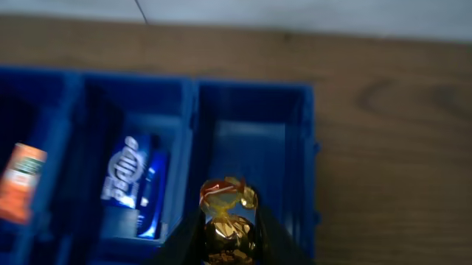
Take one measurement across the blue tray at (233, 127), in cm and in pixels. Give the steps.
Real size ≈ 20.1 cm
Opposite edges: (44, 166), (313, 166)
Size in pixels = 313 - 44 = 269 px
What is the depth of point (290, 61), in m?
0.30
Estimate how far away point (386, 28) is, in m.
0.29
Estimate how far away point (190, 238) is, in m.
0.07
